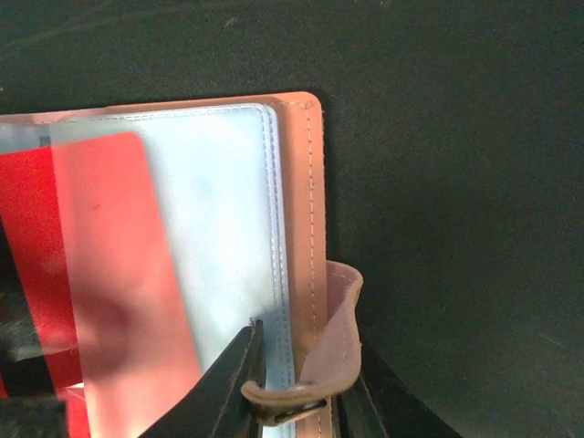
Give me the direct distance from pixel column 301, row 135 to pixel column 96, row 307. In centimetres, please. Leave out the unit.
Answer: 7.6
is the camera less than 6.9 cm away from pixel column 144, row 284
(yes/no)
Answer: no
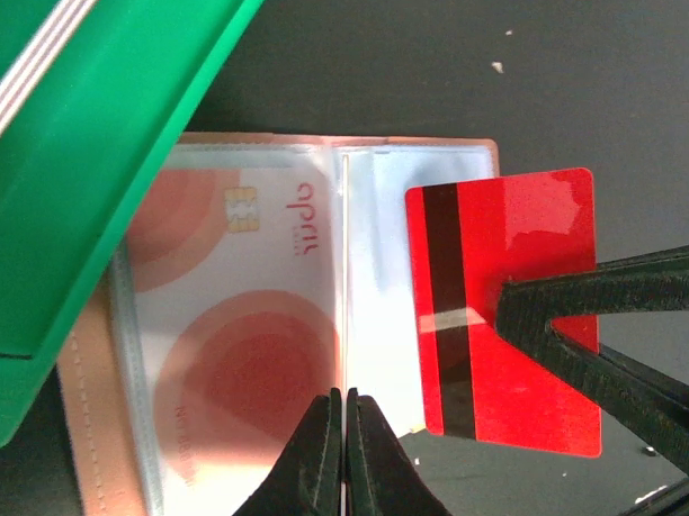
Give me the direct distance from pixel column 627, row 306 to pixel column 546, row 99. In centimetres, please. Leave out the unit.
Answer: 13.1
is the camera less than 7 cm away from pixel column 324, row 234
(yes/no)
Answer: no
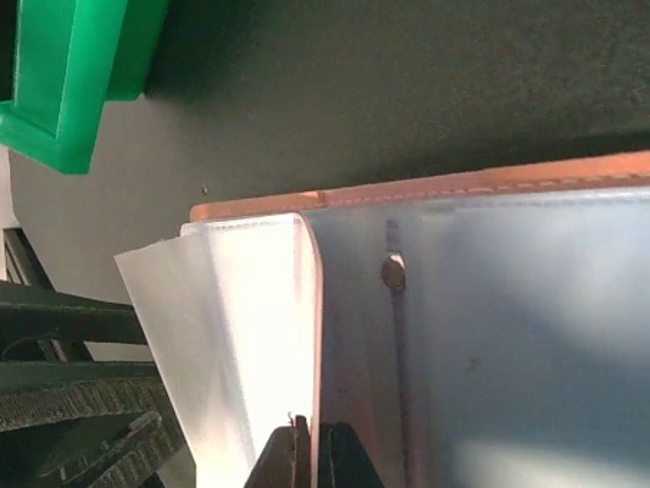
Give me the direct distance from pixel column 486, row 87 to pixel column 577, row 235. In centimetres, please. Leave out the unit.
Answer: 2.6
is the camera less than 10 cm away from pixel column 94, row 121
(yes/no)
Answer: no
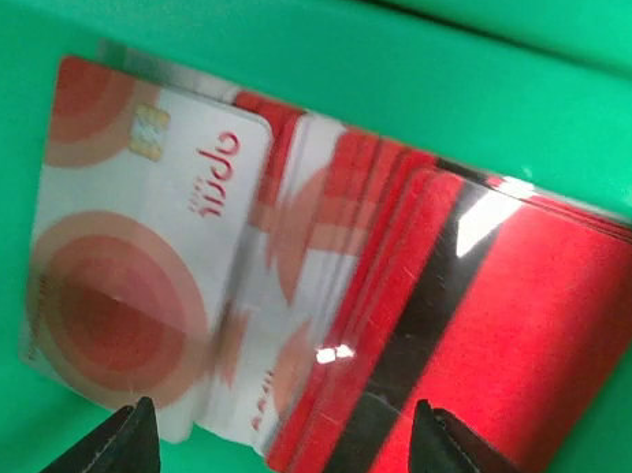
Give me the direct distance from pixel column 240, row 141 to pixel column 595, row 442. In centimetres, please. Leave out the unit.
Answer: 9.9
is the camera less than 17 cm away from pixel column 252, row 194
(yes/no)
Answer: yes
